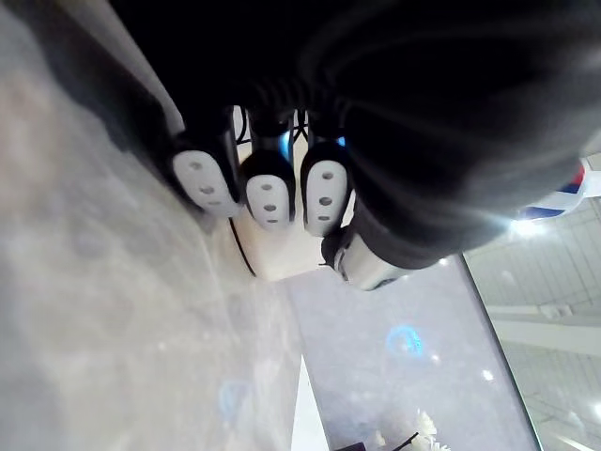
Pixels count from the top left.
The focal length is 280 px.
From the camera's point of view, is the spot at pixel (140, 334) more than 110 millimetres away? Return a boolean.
false
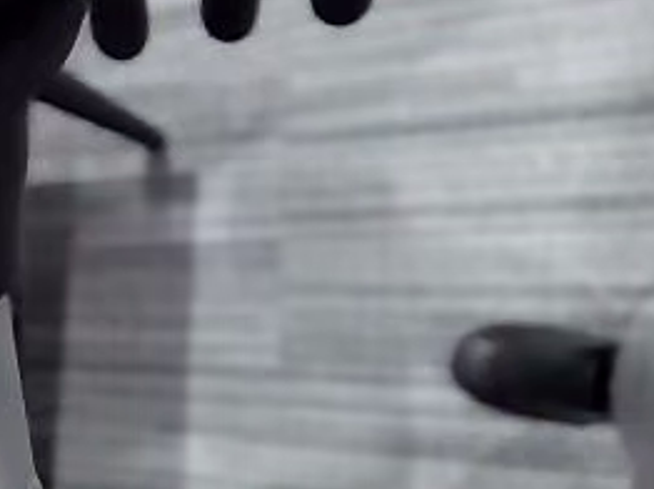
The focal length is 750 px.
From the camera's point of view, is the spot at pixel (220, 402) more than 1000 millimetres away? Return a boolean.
false
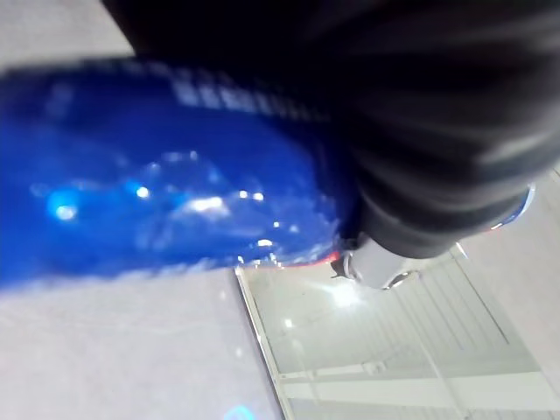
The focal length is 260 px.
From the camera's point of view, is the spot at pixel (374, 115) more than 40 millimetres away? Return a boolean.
true
